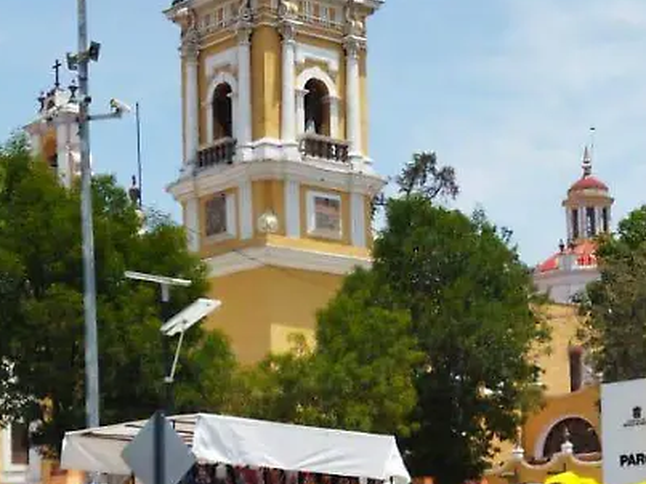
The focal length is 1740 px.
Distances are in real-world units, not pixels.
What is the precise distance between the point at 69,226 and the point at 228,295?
1647cm

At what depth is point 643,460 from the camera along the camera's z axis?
19.3 meters

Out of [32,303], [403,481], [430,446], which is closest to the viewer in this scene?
[403,481]

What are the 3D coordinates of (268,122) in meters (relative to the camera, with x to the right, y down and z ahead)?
(-1.81, -4.06, 59.91)

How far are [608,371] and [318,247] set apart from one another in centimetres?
1580

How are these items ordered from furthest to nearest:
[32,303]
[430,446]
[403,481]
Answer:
[430,446], [32,303], [403,481]

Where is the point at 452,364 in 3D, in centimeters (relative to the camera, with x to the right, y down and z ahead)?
(398, 378, 5353)

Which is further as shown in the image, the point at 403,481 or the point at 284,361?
the point at 284,361

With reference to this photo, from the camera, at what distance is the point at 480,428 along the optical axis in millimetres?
54406

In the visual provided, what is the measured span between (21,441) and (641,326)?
26308mm

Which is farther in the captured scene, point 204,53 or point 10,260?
point 204,53

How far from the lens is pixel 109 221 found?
44.8 meters

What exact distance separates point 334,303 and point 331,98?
11973mm

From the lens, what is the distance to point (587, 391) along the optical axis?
68.0 m

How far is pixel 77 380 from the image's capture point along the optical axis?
140 feet

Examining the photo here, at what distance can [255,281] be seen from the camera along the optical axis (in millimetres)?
59244

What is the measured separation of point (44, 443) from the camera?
44211 millimetres

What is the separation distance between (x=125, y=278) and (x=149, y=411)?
3352 mm

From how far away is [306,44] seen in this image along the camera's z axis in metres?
60.9

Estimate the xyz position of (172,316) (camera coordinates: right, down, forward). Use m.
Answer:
(-3.82, 1.92, 45.61)

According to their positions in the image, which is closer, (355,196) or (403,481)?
(403,481)

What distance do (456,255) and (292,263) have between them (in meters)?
7.13

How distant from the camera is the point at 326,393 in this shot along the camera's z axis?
4851cm
